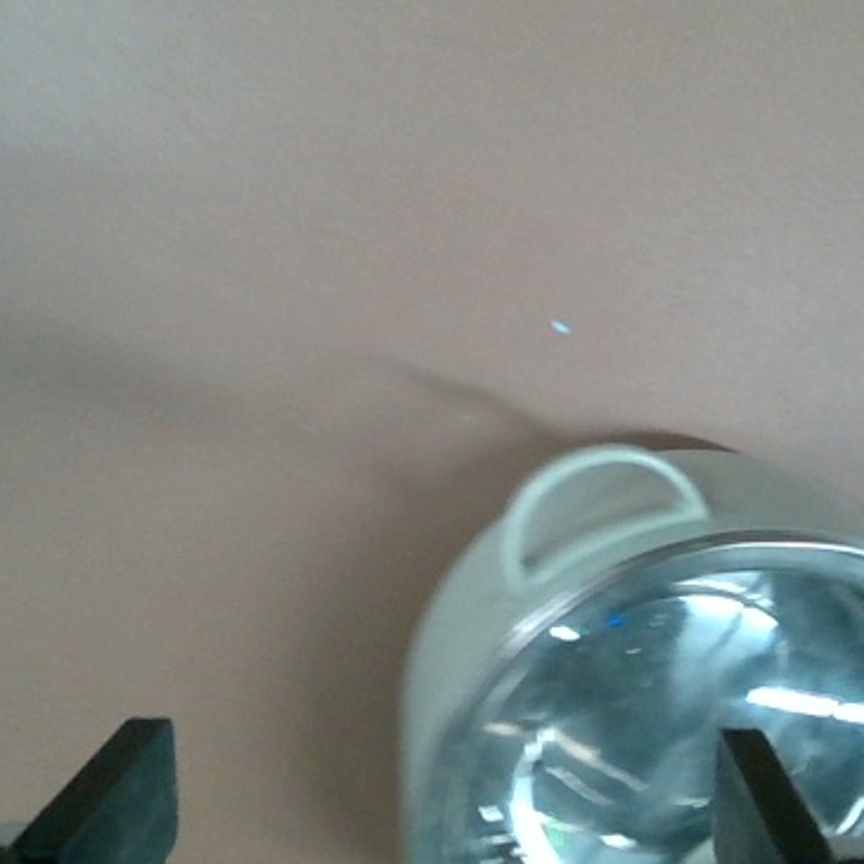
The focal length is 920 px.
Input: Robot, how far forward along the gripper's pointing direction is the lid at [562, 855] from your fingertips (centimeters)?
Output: 21.9 cm ahead.
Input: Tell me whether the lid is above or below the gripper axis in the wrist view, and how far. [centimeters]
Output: Should be 14.2 cm down.
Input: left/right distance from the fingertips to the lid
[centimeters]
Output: It comes to 3.5 cm right.
